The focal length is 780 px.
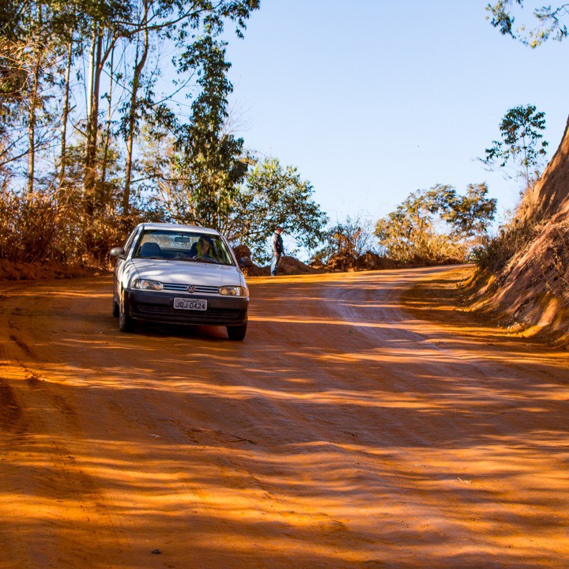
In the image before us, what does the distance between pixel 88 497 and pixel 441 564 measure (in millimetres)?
2123

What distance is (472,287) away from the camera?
788 inches

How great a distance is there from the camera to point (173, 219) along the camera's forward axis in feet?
112

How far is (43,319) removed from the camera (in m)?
12.6

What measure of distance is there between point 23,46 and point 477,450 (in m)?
12.8

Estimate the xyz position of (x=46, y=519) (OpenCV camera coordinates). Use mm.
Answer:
(-1306, 1289, 4289)

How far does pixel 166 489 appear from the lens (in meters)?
4.99

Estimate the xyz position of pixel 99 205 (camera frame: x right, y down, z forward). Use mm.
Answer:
(-6952, -2979, 29344)

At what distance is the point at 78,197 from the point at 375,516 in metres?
22.6

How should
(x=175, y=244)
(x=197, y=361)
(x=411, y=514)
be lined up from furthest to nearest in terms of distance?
(x=175, y=244), (x=197, y=361), (x=411, y=514)

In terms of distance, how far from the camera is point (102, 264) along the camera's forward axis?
1104 inches

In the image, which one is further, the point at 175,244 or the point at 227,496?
the point at 175,244

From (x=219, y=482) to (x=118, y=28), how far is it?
28977 mm

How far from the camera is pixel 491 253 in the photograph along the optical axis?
1962 cm

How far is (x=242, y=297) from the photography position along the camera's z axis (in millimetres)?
11406

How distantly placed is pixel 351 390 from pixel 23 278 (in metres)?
15.5

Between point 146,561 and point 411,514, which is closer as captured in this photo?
point 146,561

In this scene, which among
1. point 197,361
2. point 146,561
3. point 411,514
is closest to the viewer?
point 146,561

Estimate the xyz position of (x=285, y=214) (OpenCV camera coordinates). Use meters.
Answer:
(0.06, -3.79, 42.38)

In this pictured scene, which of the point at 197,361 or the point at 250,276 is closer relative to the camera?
the point at 197,361

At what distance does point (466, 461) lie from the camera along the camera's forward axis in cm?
603

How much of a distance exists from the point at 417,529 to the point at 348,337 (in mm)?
8040

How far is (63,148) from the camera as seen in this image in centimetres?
2964
